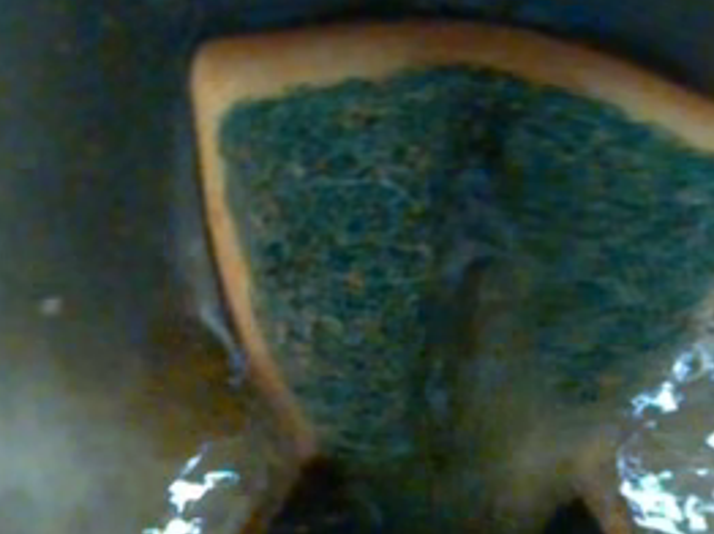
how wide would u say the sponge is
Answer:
0.053 m
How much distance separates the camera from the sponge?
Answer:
0.081 m
